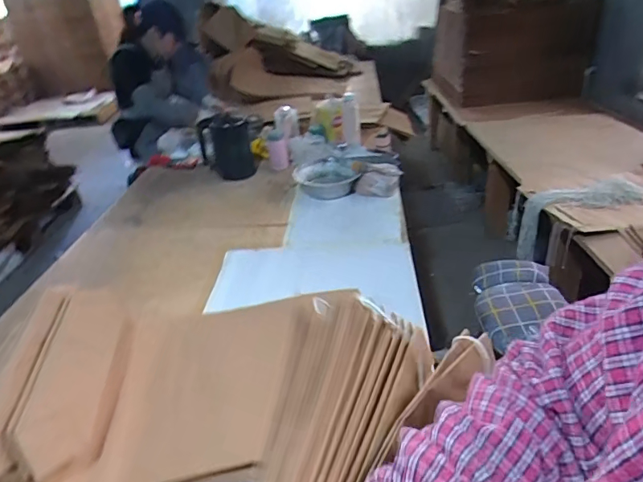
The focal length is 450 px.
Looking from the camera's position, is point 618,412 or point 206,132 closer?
point 618,412

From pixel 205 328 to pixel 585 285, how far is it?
1.350 metres

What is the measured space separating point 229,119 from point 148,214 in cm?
44.0

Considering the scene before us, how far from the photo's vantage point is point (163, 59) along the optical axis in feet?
7.071

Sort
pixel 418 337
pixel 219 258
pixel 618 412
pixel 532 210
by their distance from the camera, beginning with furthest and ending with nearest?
pixel 532 210 > pixel 219 258 > pixel 418 337 > pixel 618 412

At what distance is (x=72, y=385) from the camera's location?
712mm

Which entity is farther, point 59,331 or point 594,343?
point 59,331

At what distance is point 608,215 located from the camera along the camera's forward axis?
1.564 m

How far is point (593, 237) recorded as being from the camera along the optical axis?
4.898 feet

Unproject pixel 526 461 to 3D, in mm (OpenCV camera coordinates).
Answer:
(125, 135, 277)

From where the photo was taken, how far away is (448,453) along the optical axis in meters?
0.281

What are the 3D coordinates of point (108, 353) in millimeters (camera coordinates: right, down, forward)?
(-380, 200, 807)

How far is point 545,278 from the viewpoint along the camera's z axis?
4.543 feet

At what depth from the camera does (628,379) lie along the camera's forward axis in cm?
24.8

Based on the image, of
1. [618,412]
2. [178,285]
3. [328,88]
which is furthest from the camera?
[328,88]

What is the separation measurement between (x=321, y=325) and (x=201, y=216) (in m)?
1.069

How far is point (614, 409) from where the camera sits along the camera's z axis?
25.4cm

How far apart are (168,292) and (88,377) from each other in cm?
42.0

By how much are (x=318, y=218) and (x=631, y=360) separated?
116.6cm

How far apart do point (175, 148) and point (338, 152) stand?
79.5 cm

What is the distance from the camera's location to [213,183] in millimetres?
1652

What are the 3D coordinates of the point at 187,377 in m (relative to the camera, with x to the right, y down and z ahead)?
(-0.266, 0.273, 0.902)

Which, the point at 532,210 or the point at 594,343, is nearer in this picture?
the point at 594,343
